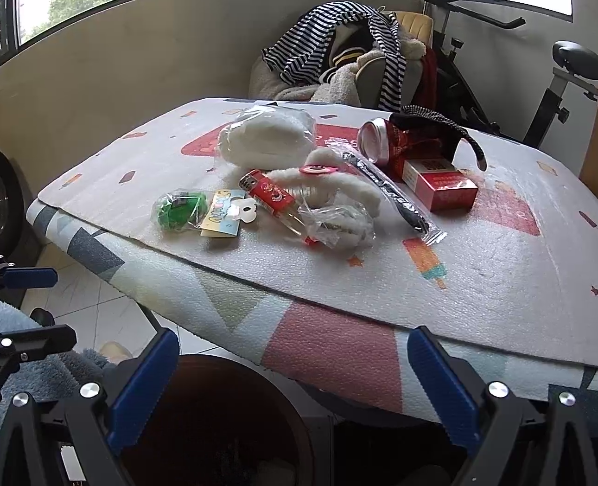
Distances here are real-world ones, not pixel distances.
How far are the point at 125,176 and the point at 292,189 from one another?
0.28 metres

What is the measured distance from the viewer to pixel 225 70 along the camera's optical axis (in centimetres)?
102.8

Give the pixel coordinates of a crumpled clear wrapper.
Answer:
(340,228)

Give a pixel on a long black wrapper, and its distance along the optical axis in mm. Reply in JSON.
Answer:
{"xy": [391, 191], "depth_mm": 234}

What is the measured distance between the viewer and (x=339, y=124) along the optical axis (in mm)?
466

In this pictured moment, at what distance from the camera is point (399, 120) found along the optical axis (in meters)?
0.27

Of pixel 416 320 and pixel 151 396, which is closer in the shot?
pixel 151 396

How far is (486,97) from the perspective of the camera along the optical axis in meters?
0.99

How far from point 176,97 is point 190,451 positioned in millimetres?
1217

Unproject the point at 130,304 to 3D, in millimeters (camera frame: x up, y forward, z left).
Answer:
(-196, 798, 546)

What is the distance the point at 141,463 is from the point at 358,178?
0.46 metres

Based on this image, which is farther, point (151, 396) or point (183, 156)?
point (183, 156)

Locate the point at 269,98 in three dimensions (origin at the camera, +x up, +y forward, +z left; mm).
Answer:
(521, 934, 104)

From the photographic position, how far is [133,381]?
0.07m

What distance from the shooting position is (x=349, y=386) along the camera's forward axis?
14.1 centimetres

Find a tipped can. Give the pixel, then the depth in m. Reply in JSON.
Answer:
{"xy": [380, 140], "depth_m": 0.282}

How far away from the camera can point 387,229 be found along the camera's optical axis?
22.8 cm

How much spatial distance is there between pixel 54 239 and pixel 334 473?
58.0 centimetres

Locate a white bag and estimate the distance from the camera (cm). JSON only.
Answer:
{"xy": [266, 137], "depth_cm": 28.4}

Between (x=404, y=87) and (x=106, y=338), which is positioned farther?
(x=404, y=87)

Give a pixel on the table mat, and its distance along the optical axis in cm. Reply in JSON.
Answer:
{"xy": [503, 260], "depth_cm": 19.0}

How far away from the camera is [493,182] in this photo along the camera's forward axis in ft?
0.97

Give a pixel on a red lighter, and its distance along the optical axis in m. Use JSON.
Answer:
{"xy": [271, 193], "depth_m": 0.228}
